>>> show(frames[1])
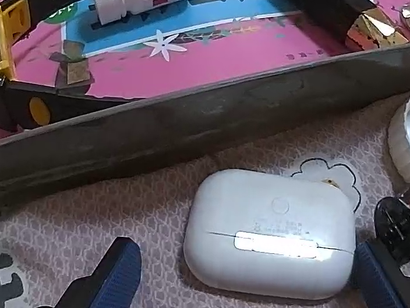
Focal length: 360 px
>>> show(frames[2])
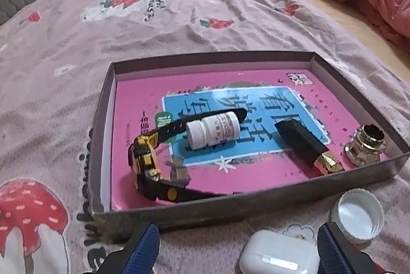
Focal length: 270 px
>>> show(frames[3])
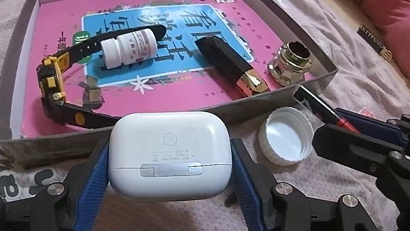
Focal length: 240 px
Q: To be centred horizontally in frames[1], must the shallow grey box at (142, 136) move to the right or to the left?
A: right
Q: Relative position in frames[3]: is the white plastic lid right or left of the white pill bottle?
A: right
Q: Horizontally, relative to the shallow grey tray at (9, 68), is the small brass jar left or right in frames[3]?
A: right
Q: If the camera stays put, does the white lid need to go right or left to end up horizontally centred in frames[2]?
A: left
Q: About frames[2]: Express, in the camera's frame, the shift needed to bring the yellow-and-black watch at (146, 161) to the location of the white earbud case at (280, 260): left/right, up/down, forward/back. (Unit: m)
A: 0.095 meters to the right / 0.072 meters down / 0.002 meters forward
